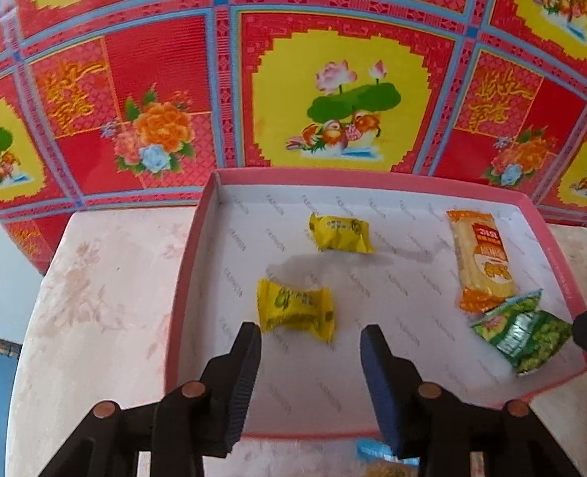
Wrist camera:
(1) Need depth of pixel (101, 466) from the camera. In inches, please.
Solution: 1.7
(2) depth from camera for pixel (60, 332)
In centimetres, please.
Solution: 15.4
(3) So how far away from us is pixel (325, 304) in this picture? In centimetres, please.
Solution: 17.4
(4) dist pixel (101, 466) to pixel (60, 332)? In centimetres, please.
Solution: 15.9
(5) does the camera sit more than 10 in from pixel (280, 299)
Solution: No.
